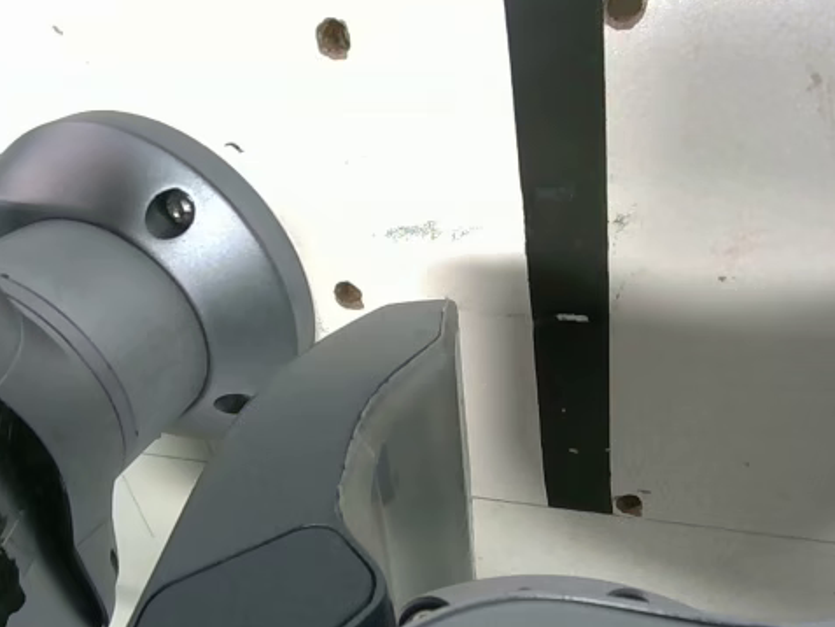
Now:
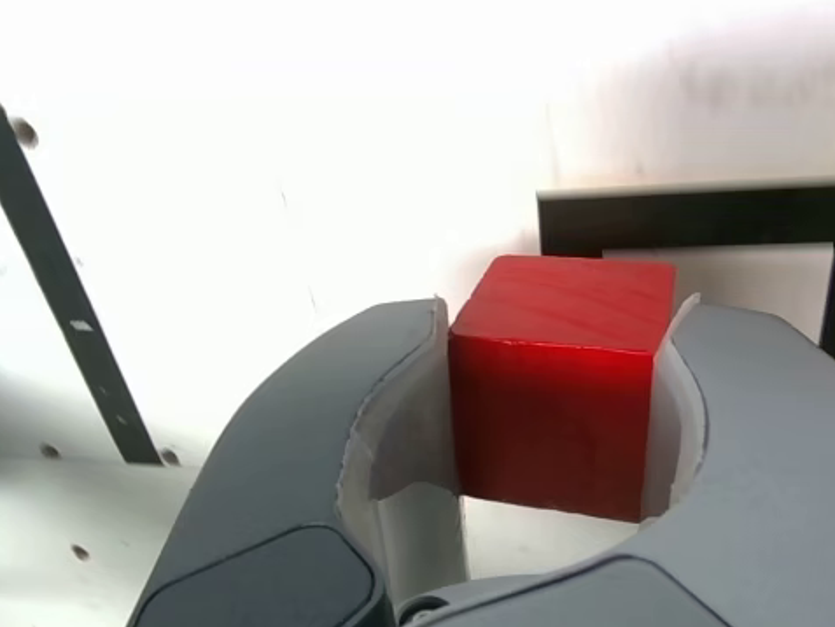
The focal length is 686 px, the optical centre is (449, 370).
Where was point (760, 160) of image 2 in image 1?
out of view
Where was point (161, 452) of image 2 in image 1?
[618, 495]
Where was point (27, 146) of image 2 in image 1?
[616, 25]
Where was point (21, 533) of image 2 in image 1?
hidden
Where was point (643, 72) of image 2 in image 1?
out of view
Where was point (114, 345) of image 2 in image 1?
[618, 349]
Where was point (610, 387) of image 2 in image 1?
out of view
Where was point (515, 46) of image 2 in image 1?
out of view
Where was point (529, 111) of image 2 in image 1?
out of view
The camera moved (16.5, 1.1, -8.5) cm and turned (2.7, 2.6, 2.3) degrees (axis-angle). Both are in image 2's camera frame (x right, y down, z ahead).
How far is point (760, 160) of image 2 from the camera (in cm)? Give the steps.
Same point in image 1: out of view, so can't triangulate
Depth ≈ 17.6 cm
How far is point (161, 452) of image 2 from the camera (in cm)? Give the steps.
Same point in image 1: (618, 495)
Lens distortion: small
With the camera's turn undone = (618, 495) rotated by (-2.7, -2.6, -2.3) degrees = (592, 521)
Shift in x = 592 - 161 = 431 px
Pixels from centre = 592 - 449 = 143 px
Depth = (focal length * move right - pixels from centre * move ahead) / shift = (686 * 16.5 - 143 * (-8.5)) / 431 = (11319 - (-1215.5)) / 431 = 12534.5 / 431 = 29.1 cm
